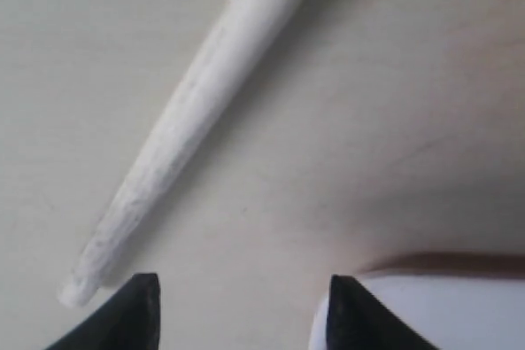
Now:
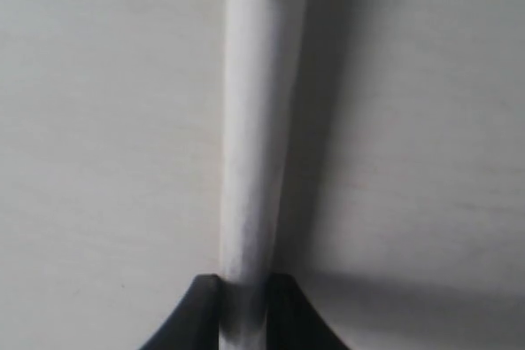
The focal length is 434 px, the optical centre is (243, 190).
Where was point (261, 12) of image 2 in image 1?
out of view
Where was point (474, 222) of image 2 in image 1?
[320, 73]
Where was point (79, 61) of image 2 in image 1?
out of view
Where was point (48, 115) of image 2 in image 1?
out of view
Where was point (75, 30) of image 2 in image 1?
out of view
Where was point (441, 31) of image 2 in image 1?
out of view
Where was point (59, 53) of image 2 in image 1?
out of view
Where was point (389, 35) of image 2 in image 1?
out of view
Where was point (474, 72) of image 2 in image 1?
out of view
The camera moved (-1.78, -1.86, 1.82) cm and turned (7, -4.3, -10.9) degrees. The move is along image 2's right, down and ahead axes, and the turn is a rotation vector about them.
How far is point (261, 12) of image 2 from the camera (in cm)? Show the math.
In image 1: out of view, so can't triangulate
Depth by eye: about 8.0 cm
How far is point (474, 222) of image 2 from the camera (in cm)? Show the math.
In image 1: (320, 73)
Lens distortion: small
Without the rotation = (320, 73) rotated by (-7, 4.3, 10.9) degrees = (368, 146)
Disparity in x = 368 - 474 = -106 px
Pixels from centre = 368 - 243 = 125 px
Depth = (focal length * move right - pixels from centre * move ahead) / disparity = (434 * (-1.78) - 125 * 1.82) / (-106) = (-772.52 - 227.5) / (-106) = -1000.02 / (-106) = 9.4 cm
